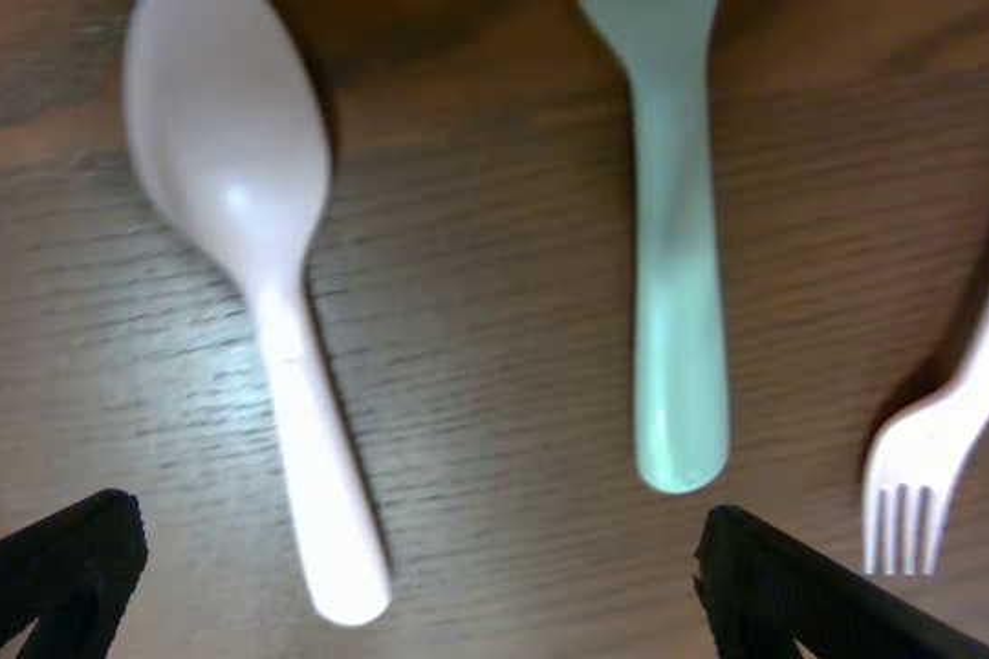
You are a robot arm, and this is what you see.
How far ahead of the fingertips, in the direction they point, is the white handle at pixel (341, 555)? A rough figure will do. Don't use digits. Five centimetres
Which horizontal and vertical shift centers the end effector on the white handle at pixel (341, 555)? A rough figure will do. Don't use digits. Two centimetres left, five centimetres down
As viewed from the wrist camera, by how much is the spoon at pixel (228, 140) above or below the gripper's line? A rough figure will do. Don't use digits. Six centimetres up
